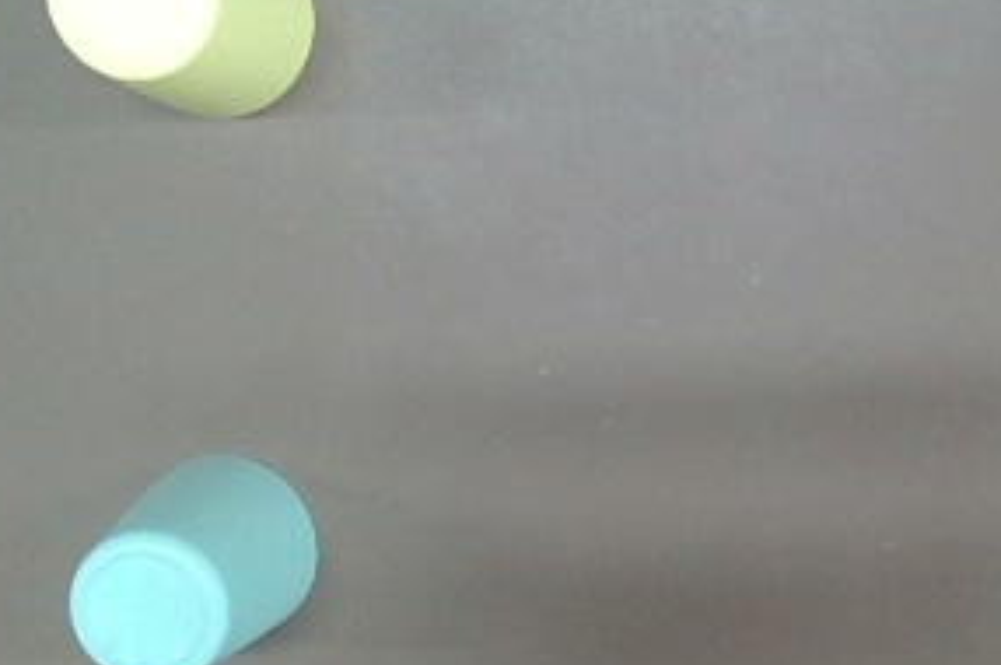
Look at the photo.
### Roughly how long would you say the light blue cup seen at (x=208, y=565) is? A rough figure will do.
10 cm

### 2.9 cm wide hole, the light blue cup seen at (x=208, y=565) pass or not
no

